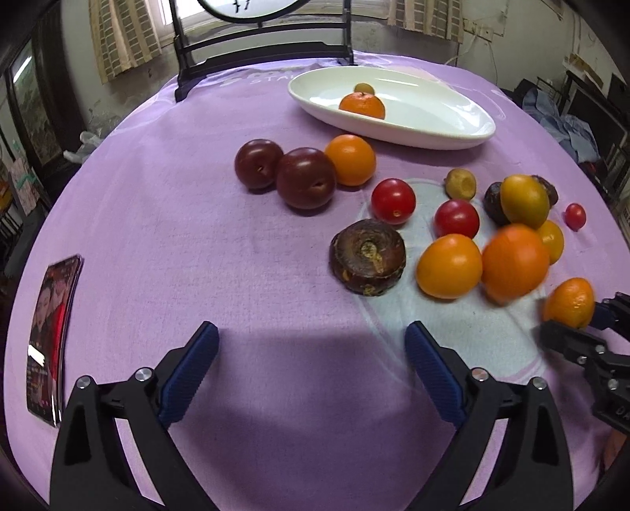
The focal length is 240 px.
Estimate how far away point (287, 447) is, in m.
0.087
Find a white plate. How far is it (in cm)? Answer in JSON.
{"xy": [425, 114], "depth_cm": 24.4}
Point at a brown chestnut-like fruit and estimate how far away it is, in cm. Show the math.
Location: (368, 254)
Edge pixels: (347, 227), (390, 287)
Apparent size = √((390 − 347)² + (287 − 227)²) = 74 px
Actual size ≈ 3.9 cm
Distance from the camera = focal length × actual size / apparent size = 240 × 3.9 / 74 = 12.6 cm
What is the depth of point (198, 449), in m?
0.084
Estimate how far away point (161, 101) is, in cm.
34.2
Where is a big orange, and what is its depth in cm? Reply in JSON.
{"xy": [353, 157], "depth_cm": 15.4}
